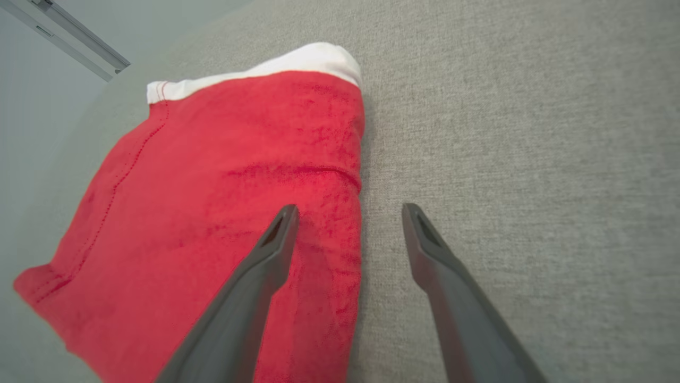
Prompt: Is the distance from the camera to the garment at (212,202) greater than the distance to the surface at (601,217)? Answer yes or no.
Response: Yes.

